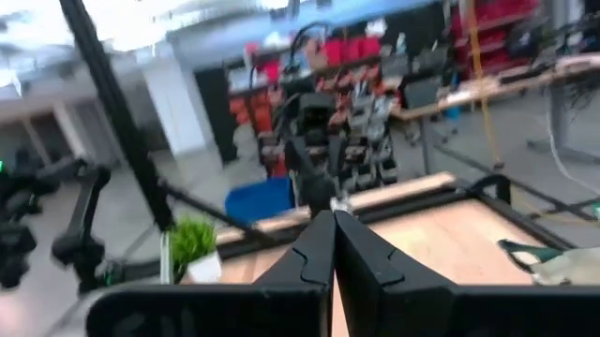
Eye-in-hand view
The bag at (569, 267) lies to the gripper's right.
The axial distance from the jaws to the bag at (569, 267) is 15.2 centimetres.
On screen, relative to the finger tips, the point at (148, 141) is higher.
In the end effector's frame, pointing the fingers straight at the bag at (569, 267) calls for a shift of 26.2 centimetres right and 14.4 centimetres down.
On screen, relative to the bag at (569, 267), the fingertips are higher.
